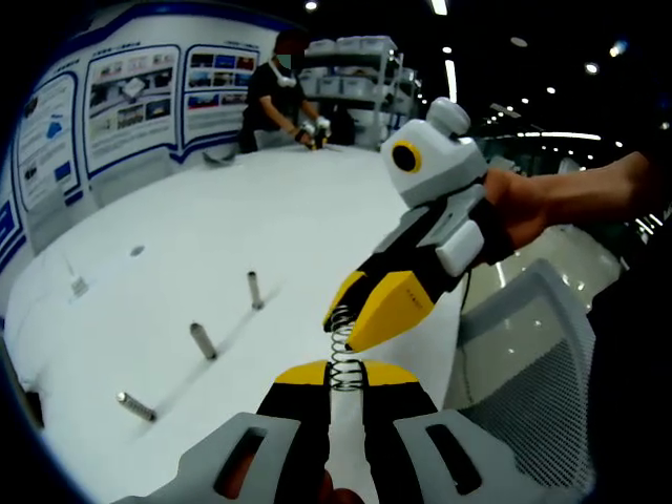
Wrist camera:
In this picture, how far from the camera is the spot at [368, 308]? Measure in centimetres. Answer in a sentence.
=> The spot at [368, 308] sits about 12 cm away.
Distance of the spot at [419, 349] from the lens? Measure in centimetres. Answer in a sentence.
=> It's roughly 25 cm from the lens.
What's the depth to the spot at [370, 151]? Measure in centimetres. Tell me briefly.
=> Roughly 152 cm from the viewpoint.
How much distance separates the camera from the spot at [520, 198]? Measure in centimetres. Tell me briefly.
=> About 14 cm from the camera.
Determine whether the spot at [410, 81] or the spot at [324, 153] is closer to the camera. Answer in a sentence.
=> Pretty sure it's the spot at [324, 153].
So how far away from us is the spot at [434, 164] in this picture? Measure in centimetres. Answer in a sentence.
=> It's 14 cm away.
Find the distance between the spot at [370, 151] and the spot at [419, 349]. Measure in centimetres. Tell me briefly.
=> About 157 cm.
